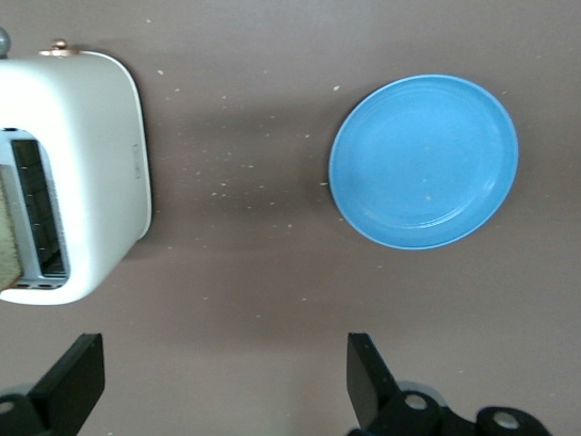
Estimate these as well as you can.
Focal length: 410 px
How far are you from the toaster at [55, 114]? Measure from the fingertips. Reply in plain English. The toaster is 24.4 cm away.
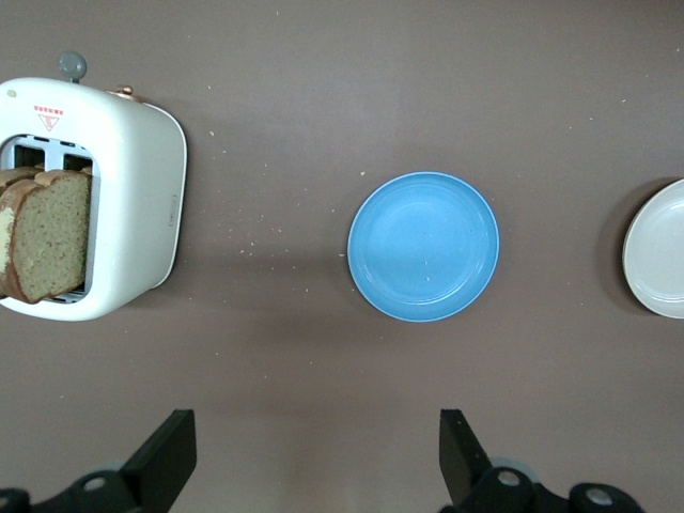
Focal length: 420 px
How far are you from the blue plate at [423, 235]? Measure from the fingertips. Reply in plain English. The blue plate is 41.3 cm away.
